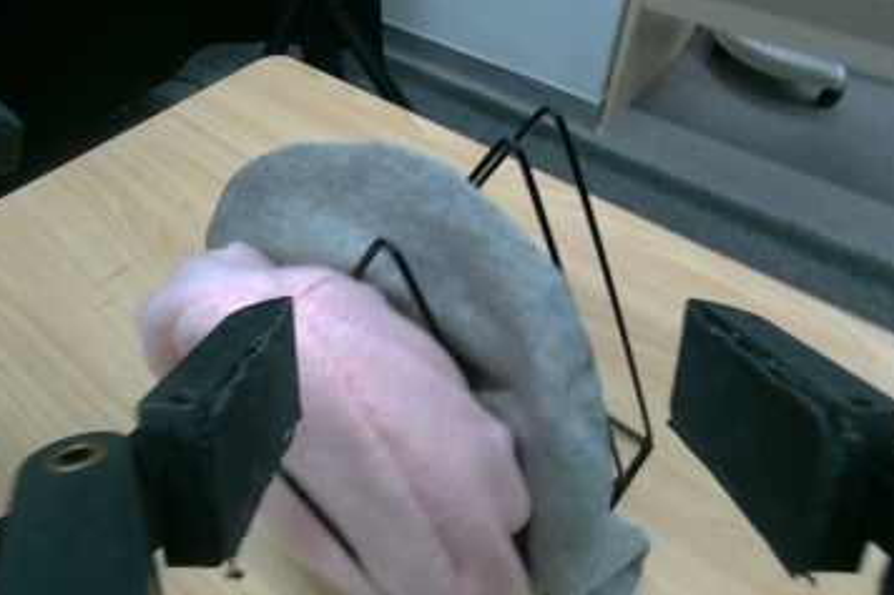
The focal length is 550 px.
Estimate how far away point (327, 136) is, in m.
0.487
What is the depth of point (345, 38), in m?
1.383
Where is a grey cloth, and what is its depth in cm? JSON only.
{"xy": [322, 197], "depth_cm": 19.7}
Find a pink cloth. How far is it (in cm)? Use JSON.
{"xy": [400, 458], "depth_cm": 12.6}
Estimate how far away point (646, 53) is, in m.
1.424
